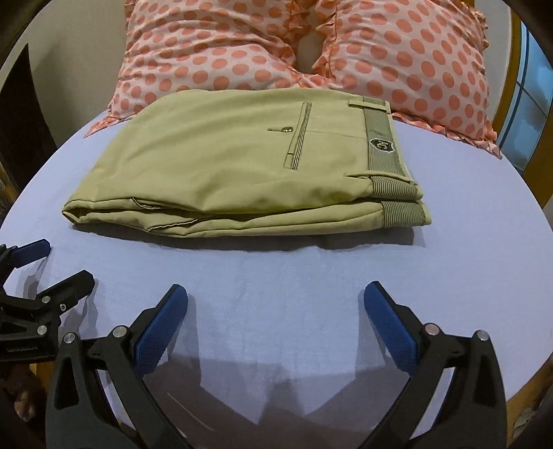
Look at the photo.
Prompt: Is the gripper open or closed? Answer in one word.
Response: Open

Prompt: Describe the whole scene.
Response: A folded olive-green garment lies on a smooth, light bluish surface that looks like a bed. Two pink polka-dot pillows sit behind it. Black gripper parts with blue pads reach in from the bottom of the view.

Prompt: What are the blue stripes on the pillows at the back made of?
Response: The pillows don't have blue stripes; they are pale pink with darker pink dots.

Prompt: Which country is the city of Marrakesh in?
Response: Marrakesh is in Morocco.

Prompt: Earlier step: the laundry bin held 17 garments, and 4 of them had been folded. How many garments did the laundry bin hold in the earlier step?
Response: 17 garments

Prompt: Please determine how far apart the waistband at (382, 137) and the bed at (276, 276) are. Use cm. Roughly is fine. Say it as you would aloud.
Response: seventeen centimetres

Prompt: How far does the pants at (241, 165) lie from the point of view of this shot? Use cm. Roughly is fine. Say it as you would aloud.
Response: fifteen centimetres

